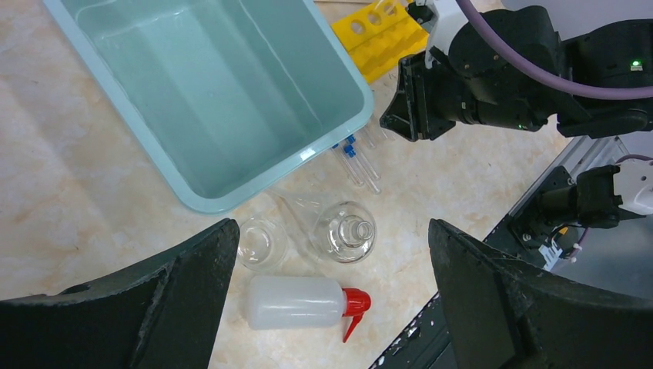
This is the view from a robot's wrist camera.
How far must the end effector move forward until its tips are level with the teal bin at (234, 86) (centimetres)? 30.3
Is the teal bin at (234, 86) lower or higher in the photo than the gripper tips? higher
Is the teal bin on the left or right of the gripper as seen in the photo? left
